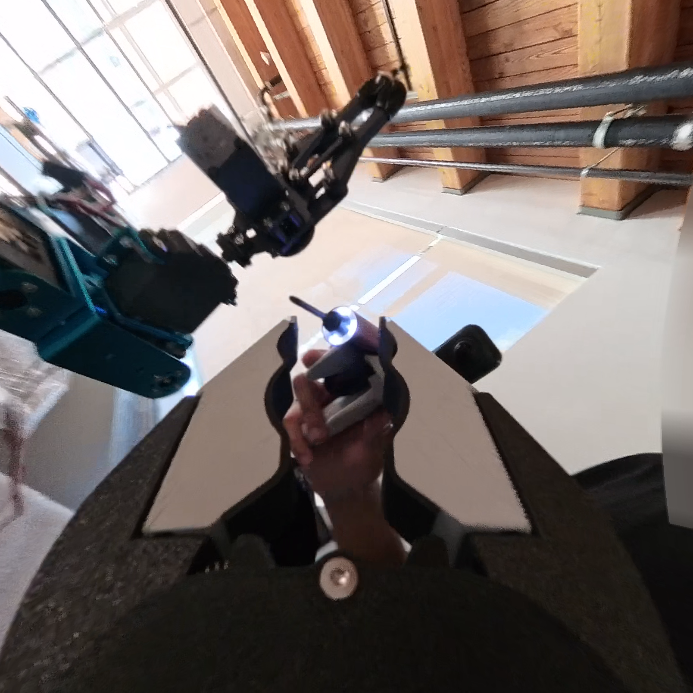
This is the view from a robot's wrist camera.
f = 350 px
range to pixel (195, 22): 4.76 meters
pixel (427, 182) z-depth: 3.33 meters
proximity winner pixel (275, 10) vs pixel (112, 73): Pixel (275, 10)
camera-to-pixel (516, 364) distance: 1.62 meters
